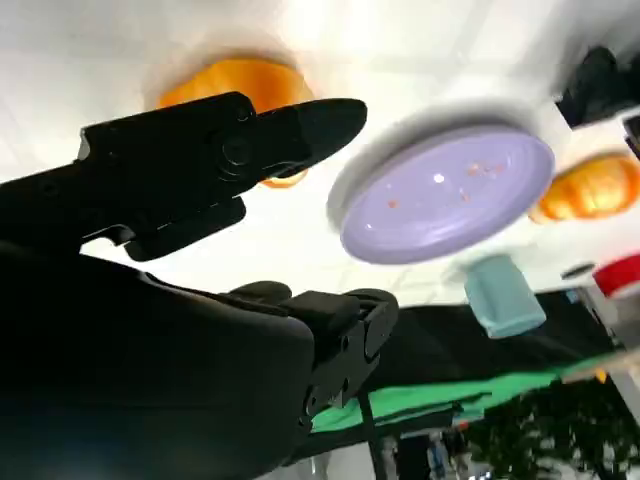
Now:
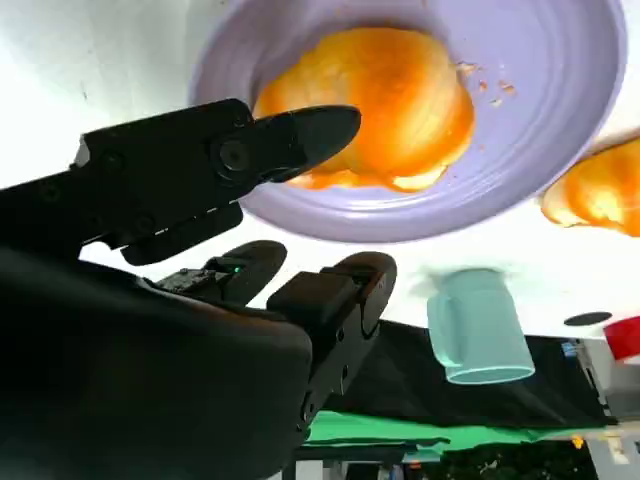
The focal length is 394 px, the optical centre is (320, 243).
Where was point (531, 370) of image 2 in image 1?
[544, 319]
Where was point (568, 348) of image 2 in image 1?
[572, 296]
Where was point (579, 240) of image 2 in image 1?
[557, 225]
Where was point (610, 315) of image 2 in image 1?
[594, 264]
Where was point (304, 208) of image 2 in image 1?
[386, 247]
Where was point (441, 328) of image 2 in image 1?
[478, 300]
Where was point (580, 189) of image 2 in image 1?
[549, 205]
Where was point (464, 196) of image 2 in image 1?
[481, 220]
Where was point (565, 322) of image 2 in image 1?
[562, 277]
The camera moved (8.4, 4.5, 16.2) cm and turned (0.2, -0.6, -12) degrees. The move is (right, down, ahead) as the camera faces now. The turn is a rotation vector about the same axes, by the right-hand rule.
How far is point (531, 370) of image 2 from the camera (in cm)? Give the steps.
Match in image 1: (544, 319)
Lens distortion: small
Without the rotation = (544, 319) rotated by (-0.2, 0.6, 12) degrees = (529, 367)
Disparity in y = 367 - 370 = -3 px, too small to triangulate
Estimated depth ≈ 35.4 cm
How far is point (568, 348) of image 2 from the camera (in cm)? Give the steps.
Match in image 1: (572, 296)
Lens distortion: small
Without the rotation = (572, 296) rotated by (-0.2, 0.6, 12) degrees = (561, 350)
Disparity in x = 561 - 568 = -7 px, too small to triangulate
Estimated depth ≈ 89.9 cm
